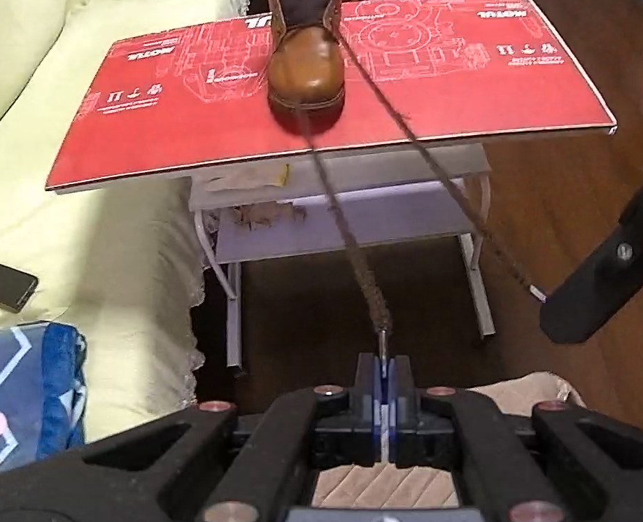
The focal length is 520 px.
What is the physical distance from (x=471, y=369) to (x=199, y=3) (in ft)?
4.561

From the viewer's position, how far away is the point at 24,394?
0.682 metres

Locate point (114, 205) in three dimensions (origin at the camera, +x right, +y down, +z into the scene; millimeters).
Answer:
(-417, -107, 988)

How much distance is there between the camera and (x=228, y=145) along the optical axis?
677mm

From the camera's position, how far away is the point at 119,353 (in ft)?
2.575

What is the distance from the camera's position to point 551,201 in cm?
138.8

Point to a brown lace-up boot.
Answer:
(305, 52)

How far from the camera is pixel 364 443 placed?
0.344 ft

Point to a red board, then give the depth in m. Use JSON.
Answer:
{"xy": [466, 88], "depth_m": 0.692}

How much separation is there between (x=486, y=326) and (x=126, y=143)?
2.690 ft

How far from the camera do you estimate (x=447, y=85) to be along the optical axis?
700 millimetres

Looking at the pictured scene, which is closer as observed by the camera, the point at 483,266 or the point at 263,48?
the point at 263,48

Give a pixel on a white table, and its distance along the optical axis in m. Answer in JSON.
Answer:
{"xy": [396, 220], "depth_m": 1.145}

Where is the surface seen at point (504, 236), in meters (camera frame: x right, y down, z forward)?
(0.485, -0.063, 1.331)

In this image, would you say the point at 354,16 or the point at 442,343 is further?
the point at 442,343

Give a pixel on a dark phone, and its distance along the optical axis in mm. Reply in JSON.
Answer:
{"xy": [3, 287], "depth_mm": 889}

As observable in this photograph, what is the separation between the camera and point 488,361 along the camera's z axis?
43.37 inches

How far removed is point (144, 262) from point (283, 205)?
36.4 centimetres

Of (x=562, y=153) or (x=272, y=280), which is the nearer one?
(x=272, y=280)

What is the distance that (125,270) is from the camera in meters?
0.894

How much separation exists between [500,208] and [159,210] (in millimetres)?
909
